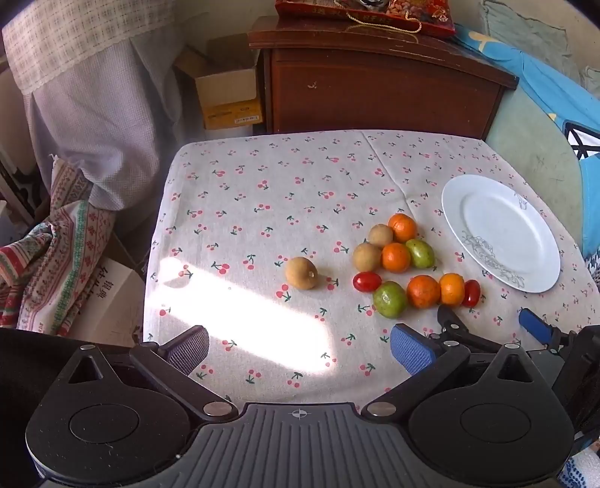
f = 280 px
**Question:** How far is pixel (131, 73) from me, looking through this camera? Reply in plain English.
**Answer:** Estimated at 0.330m.

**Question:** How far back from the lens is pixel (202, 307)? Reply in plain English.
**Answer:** I'd estimate 0.237m.

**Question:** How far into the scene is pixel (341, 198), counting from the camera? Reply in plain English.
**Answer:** That's 0.326m.

